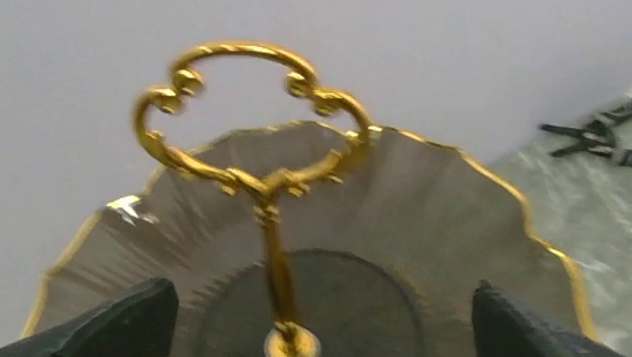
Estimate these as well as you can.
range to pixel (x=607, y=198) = 53.2 centimetres
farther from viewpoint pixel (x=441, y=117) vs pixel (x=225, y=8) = pixel (x=441, y=117)
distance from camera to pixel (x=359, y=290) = 20.2 centimetres
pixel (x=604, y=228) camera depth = 50.9 centimetres
